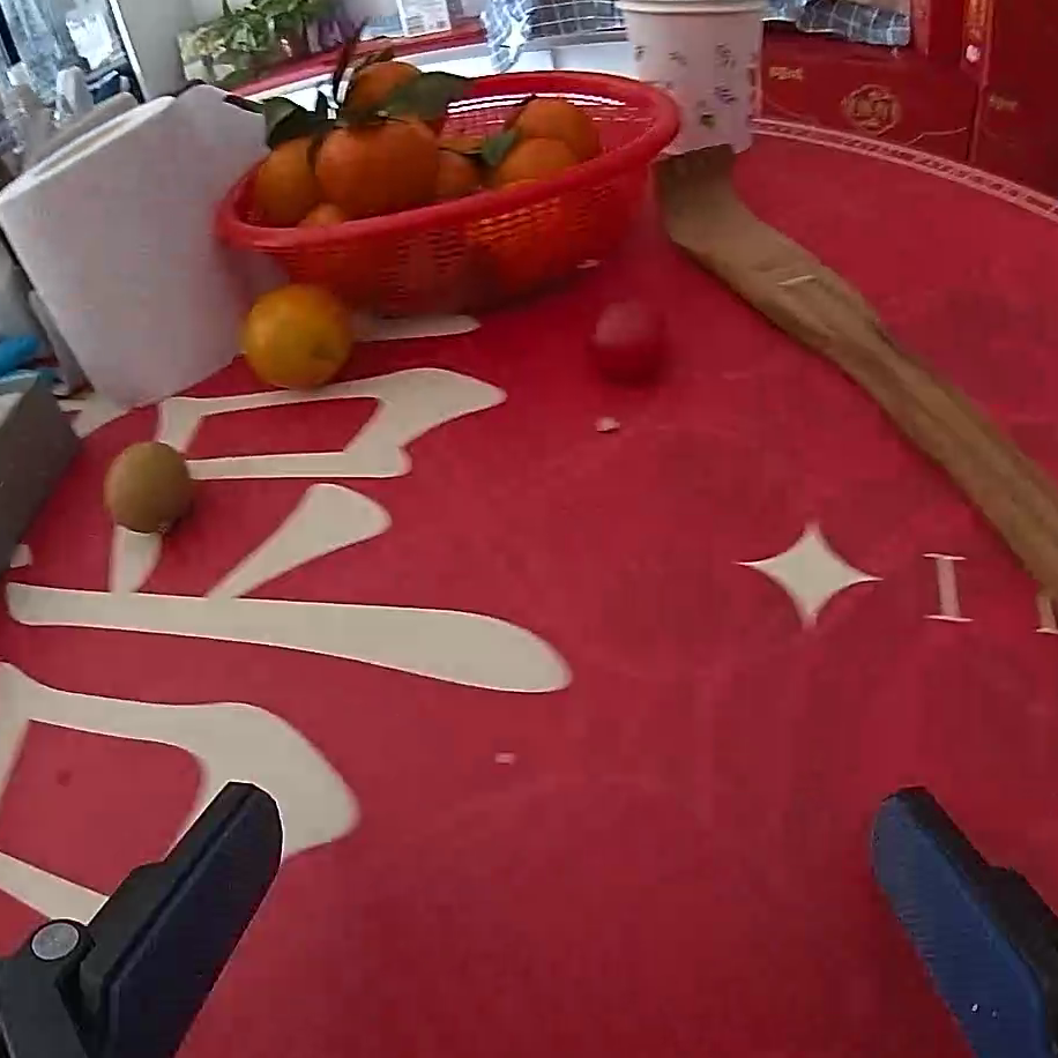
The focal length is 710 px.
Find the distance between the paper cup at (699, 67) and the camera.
0.252 meters.

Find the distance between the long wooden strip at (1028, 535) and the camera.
0.138 meters.

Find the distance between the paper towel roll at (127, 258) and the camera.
0.185 meters.

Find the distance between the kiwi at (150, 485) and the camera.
0.170 meters.

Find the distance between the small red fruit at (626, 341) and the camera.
0.182 meters.

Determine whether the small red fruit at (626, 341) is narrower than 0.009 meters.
No.

